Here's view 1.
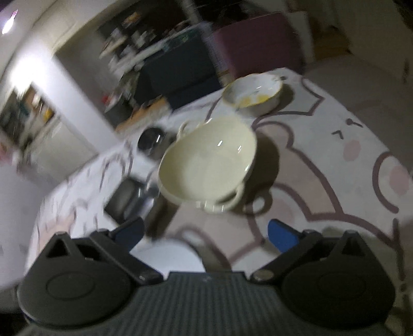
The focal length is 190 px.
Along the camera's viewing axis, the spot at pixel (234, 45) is 145.2 cm out.
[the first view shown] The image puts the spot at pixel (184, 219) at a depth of 34.0 cm.
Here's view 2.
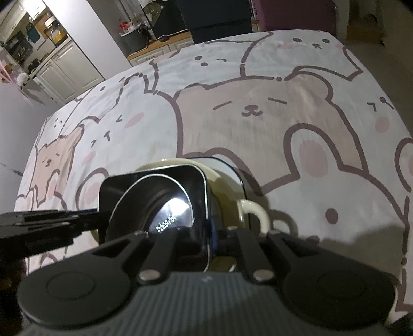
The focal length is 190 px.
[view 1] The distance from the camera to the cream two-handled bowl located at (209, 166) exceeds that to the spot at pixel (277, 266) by 33.3 cm.
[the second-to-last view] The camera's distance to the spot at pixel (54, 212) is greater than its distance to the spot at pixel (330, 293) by 57.4 cm.
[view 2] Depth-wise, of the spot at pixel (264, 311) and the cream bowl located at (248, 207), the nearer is the spot at pixel (264, 311).
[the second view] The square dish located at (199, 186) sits 16.5 cm from the camera.
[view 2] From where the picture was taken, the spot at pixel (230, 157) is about 29.0 cm away.
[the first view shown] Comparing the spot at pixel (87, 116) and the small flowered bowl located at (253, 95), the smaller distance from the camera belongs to the small flowered bowl located at (253, 95).
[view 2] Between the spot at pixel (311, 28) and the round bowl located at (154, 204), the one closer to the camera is the round bowl located at (154, 204).
